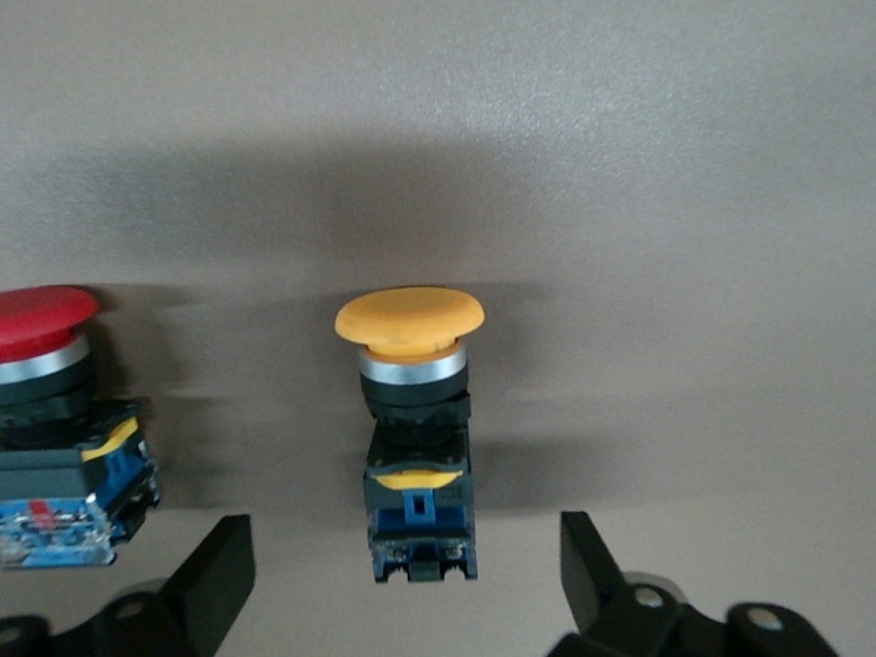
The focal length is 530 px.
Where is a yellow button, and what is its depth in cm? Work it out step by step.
Location: (400, 320)
Edges: (335, 327), (483, 316)
Size in the image = √((483 - 335)² + (327 - 316)²) = 148 px
Physical size ≈ 3.9 cm
Distance = focal length × physical size / size in the image = 530 × 3.9 / 148 = 14.0 cm
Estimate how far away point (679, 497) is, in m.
0.180
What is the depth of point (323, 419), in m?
0.172
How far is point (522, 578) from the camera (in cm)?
19.0
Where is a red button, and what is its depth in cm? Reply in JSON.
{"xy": [37, 315], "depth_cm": 13.8}
